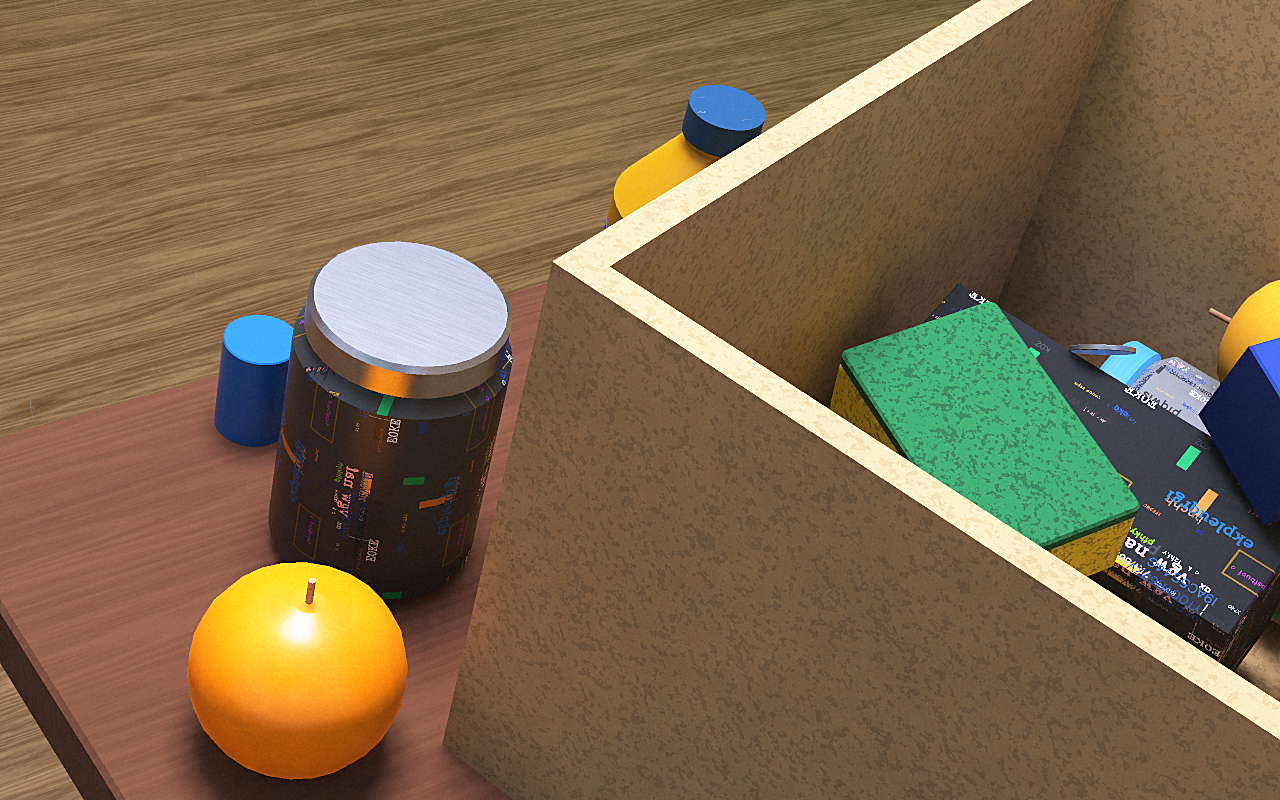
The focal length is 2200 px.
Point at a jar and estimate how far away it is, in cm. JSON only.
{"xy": [390, 416], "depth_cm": 75.9}
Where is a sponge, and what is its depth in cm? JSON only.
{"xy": [990, 431], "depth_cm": 76.7}
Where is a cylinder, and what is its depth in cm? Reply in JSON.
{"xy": [252, 380], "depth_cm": 85.2}
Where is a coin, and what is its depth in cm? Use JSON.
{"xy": [1102, 349], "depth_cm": 82.3}
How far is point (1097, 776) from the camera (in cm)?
59.8
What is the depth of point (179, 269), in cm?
212.1
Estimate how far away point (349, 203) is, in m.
2.25
